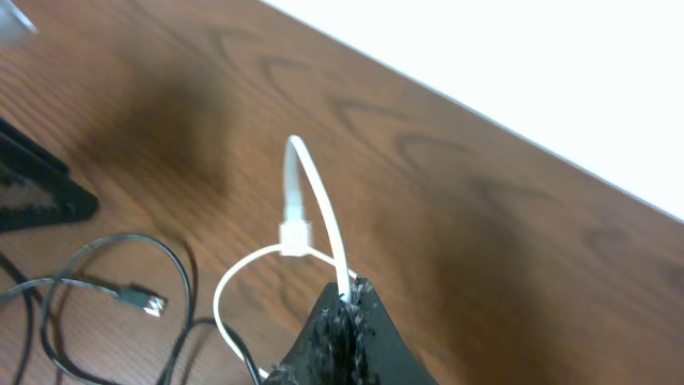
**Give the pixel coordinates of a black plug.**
<144, 299>

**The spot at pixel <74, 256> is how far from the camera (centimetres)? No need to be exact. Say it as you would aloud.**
Thirty-one centimetres

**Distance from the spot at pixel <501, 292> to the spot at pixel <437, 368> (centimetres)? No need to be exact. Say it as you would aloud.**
Ten centimetres

